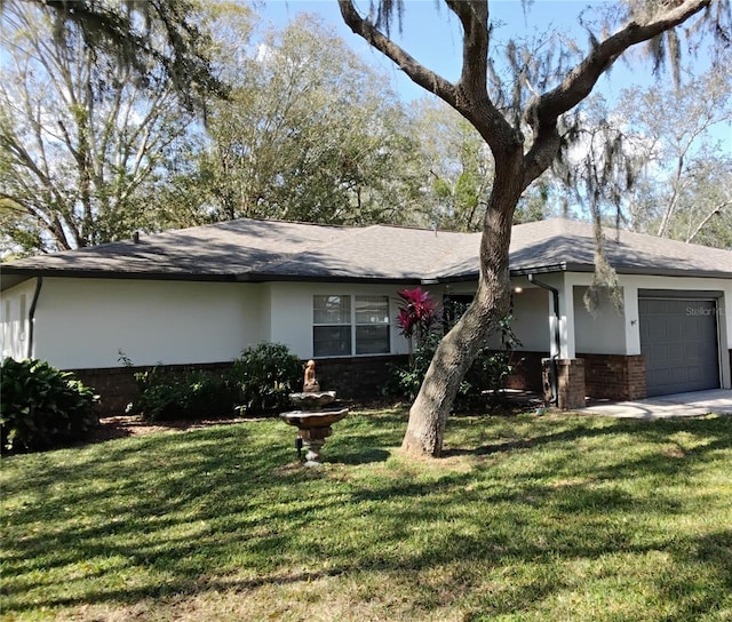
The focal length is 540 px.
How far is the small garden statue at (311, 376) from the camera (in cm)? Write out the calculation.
Endpoints: (311, 359), (311, 392)
Physical size: about 38.1 cm
Size in the image = 392 - 359 = 33 px
Depth = focal length * physical size / size in the image = 540 * 38.1 / 33 = 623.5 cm
